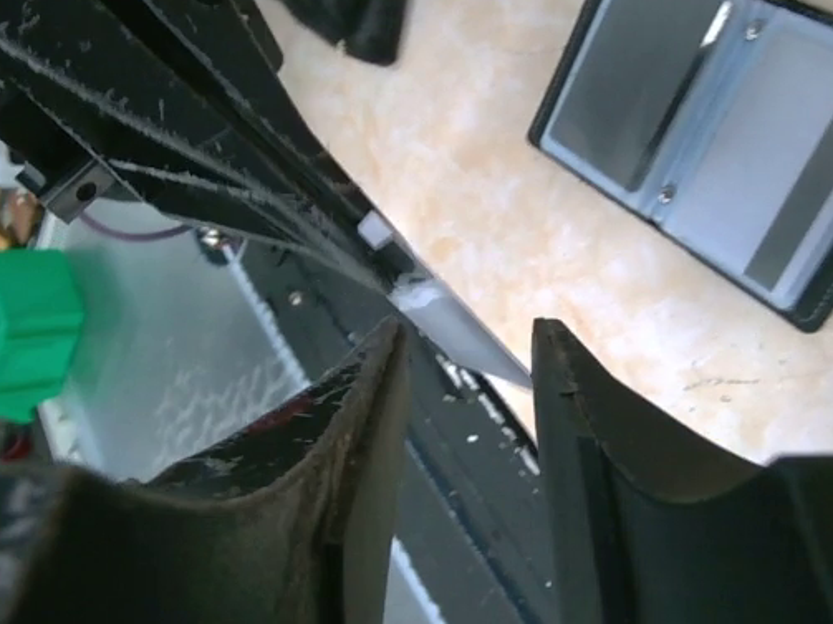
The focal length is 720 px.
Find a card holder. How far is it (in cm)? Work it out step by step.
Pixel: (757, 120)
Endpoints: (704, 262), (813, 8)
Apparent size = sqrt((813 - 704)^2 + (262 - 8)^2) = 276 px
True size: about 10.1 cm
Distance from the camera = focal length * true size / apparent size = 720 * 10.1 / 276 = 26.3 cm
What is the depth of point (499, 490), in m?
0.367
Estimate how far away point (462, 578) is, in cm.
38.1
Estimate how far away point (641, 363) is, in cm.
31.4
